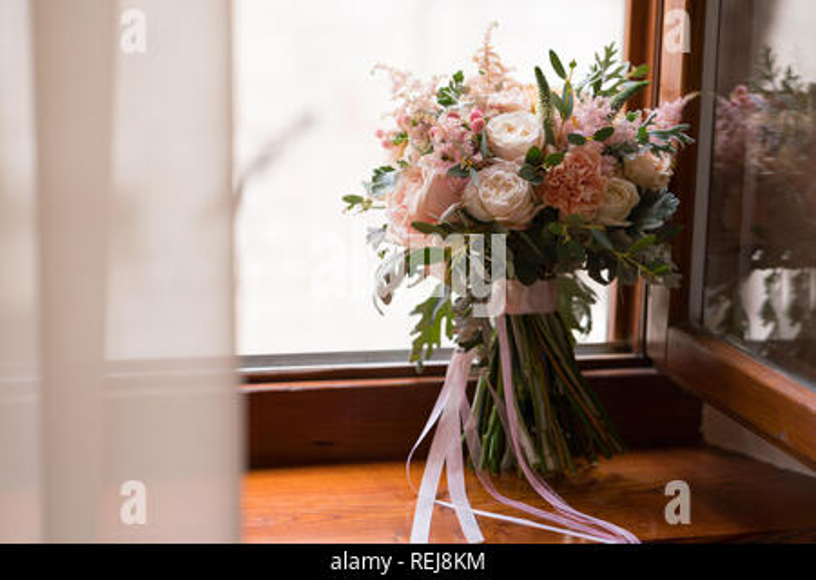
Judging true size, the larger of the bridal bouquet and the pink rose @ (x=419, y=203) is the bridal bouquet.
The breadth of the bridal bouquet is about 27.2 cm.
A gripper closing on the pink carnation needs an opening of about 6.2 cm.
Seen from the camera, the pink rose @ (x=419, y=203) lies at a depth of 112.5 cm.
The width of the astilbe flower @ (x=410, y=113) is 4.3 cm.
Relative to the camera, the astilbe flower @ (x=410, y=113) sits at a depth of 115.2 cm.
